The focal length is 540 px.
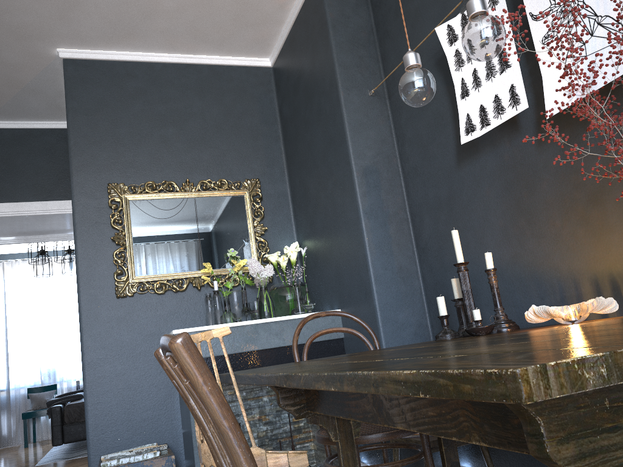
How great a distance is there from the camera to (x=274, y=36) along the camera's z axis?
154 inches

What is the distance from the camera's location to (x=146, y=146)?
148 inches

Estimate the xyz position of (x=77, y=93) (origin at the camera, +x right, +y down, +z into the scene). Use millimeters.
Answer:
(-1599, -1017, 3687)

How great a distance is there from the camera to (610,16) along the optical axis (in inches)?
64.9

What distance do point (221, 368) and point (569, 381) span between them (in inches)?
106

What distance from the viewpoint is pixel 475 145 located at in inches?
96.1

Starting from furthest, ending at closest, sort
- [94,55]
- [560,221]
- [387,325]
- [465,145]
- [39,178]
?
1. [39,178]
2. [94,55]
3. [387,325]
4. [465,145]
5. [560,221]

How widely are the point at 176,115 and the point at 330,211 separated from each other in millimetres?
1417

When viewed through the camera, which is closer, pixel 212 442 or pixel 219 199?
pixel 212 442

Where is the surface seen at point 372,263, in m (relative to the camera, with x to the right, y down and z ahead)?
(0.33, 0.11, 2.88)

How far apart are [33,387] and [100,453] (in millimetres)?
5724

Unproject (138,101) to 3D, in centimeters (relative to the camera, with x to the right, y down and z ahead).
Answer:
(-122, -100, 381)

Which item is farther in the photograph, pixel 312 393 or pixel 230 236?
pixel 230 236

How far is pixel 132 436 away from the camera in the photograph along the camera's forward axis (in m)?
3.31

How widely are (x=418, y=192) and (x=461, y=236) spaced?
1.43 ft

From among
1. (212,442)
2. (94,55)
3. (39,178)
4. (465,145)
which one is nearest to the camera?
(212,442)

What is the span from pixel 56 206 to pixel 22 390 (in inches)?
194

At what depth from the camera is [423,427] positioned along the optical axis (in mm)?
1101

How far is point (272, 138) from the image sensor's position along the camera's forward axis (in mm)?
4083

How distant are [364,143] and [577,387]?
2.65 m

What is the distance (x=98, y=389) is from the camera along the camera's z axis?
10.9ft

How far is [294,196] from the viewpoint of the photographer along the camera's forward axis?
156 inches
